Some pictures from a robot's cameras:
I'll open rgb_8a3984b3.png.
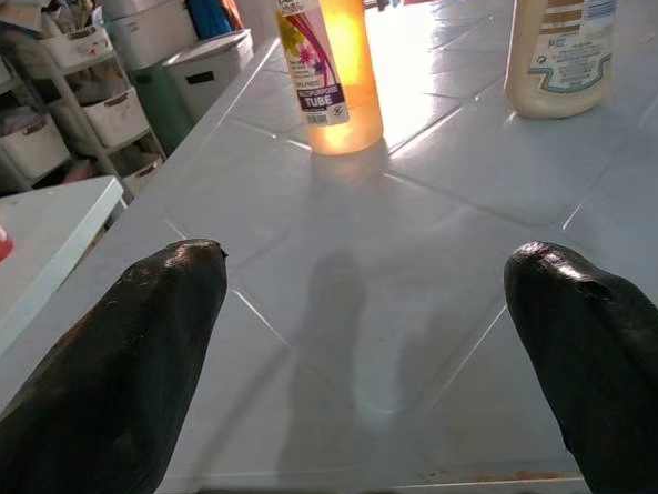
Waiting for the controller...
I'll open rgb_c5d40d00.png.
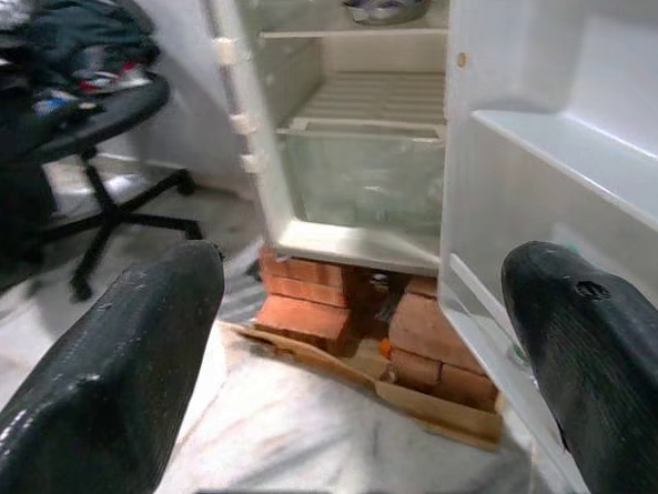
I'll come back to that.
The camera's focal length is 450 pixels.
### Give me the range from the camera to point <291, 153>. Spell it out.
Nine hundred nineteen millimetres

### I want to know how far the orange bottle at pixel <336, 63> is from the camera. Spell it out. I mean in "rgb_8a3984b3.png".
Two hundred seventy-two millimetres

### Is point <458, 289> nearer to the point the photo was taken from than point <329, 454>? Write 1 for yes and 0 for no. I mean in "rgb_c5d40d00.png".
1

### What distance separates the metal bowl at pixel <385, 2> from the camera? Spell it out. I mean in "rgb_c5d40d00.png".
Seven hundred eight millimetres

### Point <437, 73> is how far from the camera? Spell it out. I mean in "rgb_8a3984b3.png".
Four hundred twelve millimetres

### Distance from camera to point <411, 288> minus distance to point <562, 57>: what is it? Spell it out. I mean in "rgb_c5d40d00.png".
Four hundred fifty-one millimetres

